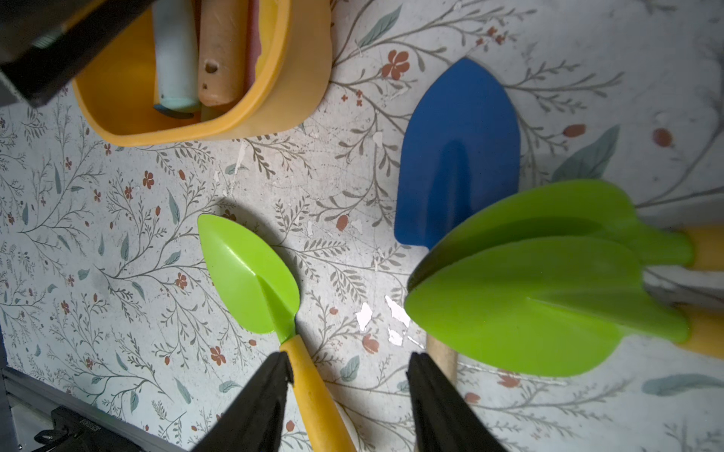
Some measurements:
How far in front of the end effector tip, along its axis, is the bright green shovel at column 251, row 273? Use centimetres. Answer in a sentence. Only counting the approach direction, the bright green shovel at column 251, row 273 is forward of the fingertip plane by 10.2 centimetres.
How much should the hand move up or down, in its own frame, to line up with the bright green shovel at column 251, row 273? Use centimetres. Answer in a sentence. For the arm to point straight at the bright green shovel at column 251, row 273, its up/down shift in gripper coordinates is 3.8 centimetres down.
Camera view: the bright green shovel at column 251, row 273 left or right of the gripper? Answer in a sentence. Measured against the claw, the bright green shovel at column 251, row 273 lies left.
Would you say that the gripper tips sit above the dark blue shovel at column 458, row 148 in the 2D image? No.
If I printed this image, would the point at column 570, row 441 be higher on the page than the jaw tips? No.
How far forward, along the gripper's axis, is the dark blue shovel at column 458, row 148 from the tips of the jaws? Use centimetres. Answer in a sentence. Along where the gripper points, the separation between its tips and the dark blue shovel at column 458, row 148 is 7.9 centimetres.
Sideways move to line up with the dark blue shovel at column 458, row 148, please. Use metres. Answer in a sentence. The arm's lateral step to align the jaws with the dark blue shovel at column 458, row 148 is 0.058 metres right.
